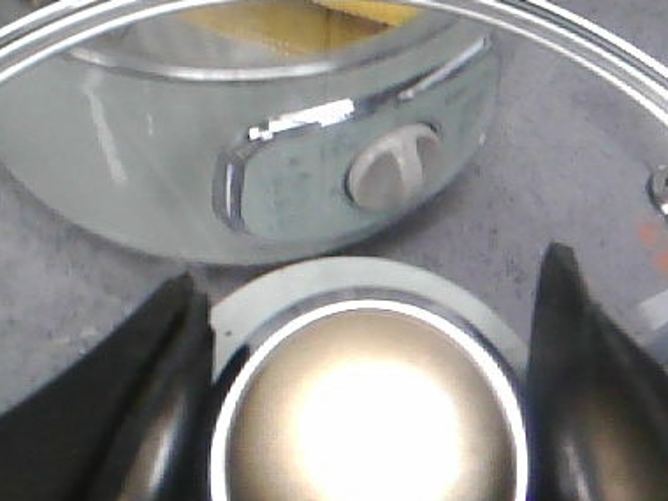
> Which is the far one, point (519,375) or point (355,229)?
point (355,229)
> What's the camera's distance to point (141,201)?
32.6 cm
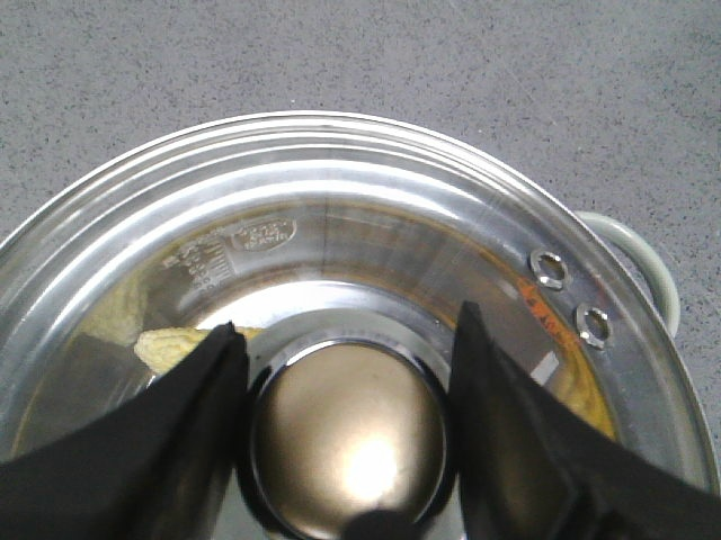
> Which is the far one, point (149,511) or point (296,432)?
point (296,432)
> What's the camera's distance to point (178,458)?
7.9 cm
